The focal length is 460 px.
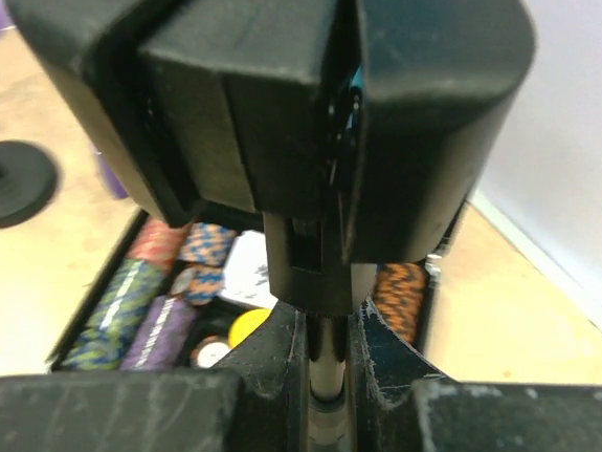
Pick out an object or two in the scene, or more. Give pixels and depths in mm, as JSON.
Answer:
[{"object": "chip case", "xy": [155, 301], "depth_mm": 403}, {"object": "thin stand pole", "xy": [329, 349], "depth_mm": 89}]

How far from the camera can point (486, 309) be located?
0.441 metres

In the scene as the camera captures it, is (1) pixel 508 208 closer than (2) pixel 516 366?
No

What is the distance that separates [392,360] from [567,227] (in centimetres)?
45.0

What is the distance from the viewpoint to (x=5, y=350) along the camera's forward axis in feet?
1.378

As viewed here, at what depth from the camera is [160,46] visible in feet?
0.162

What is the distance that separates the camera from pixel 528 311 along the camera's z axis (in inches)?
17.31

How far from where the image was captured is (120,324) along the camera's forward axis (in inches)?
15.30

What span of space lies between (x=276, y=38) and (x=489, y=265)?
46.8 cm

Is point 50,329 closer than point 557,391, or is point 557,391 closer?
point 557,391

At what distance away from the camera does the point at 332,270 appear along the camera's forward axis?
0.084 meters

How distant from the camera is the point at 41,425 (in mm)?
33

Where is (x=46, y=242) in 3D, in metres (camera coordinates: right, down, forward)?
(-0.258, 0.017, 0.478)

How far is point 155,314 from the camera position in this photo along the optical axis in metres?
0.393

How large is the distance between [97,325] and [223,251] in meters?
0.122

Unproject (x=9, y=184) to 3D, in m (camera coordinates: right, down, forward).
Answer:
(-0.303, -0.043, 0.496)

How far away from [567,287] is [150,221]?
0.429m

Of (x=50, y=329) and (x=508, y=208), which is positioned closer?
(x=50, y=329)
